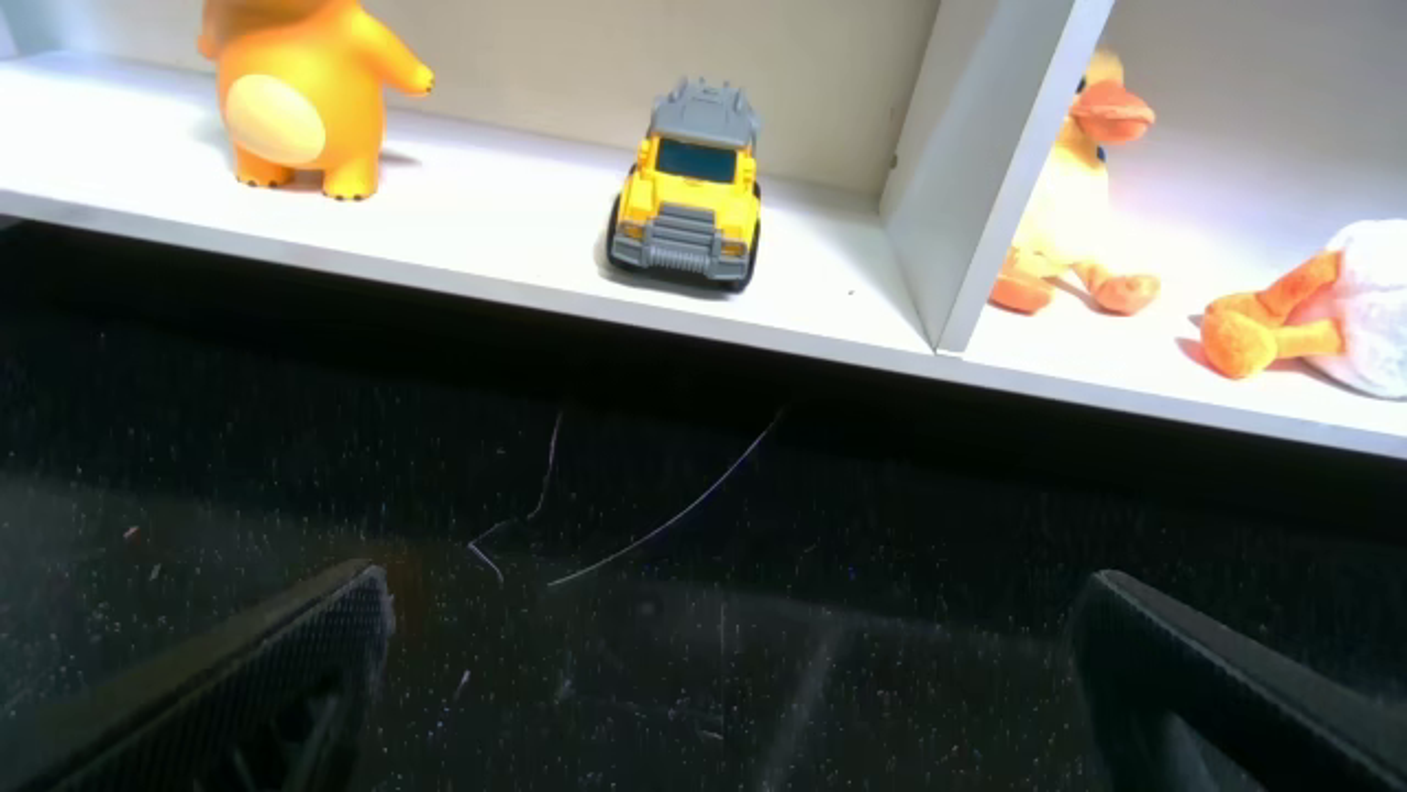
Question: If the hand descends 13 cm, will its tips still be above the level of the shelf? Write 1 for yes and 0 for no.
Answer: 0

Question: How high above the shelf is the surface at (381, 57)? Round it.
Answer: 6 cm

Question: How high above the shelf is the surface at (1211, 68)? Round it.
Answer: 11 cm

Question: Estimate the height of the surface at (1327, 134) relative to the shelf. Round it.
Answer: 8 cm

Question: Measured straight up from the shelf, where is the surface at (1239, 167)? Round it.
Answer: 6 cm

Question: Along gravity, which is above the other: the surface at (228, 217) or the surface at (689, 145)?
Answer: the surface at (689, 145)

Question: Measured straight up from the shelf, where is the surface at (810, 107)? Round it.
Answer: 4 cm

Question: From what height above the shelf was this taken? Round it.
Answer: 15 cm

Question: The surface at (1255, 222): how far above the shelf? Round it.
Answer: 4 cm

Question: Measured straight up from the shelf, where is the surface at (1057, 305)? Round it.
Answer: 0 cm

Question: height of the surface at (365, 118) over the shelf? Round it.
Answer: 4 cm

